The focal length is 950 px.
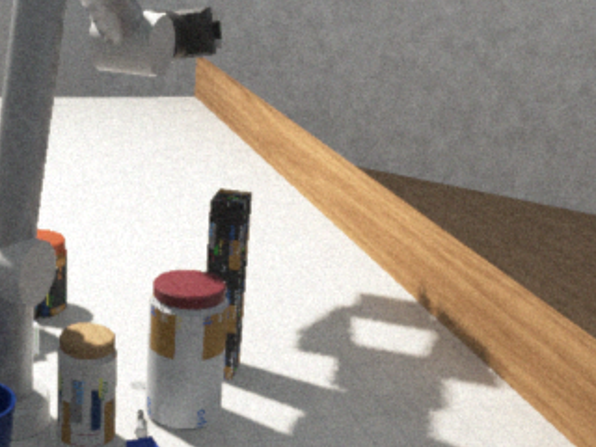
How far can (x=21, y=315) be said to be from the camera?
909mm

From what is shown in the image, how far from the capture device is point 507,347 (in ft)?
3.840

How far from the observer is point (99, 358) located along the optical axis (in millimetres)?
906

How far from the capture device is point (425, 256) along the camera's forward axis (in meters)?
1.354

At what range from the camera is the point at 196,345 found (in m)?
0.956

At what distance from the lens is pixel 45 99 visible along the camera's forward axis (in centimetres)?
87.9

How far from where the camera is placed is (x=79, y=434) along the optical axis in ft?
3.024

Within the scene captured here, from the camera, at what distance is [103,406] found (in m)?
0.921

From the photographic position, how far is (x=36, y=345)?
110.2 centimetres
